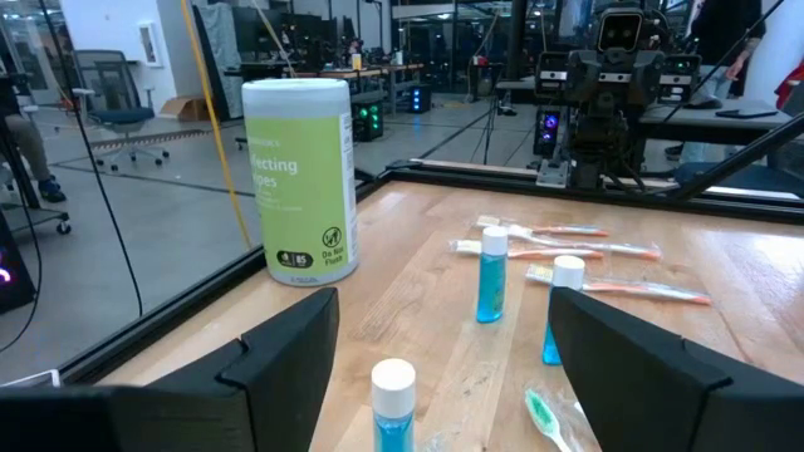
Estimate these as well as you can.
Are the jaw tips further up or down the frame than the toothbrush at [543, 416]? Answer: up
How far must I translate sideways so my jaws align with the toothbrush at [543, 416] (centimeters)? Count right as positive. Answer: 8.4
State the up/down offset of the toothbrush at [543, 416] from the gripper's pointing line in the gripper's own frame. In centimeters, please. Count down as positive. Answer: 15.9
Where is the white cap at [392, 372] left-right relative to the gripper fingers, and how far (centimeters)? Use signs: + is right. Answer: -1.7
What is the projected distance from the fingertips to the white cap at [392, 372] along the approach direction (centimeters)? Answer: 7.3
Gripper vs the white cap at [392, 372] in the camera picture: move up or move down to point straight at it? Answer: down
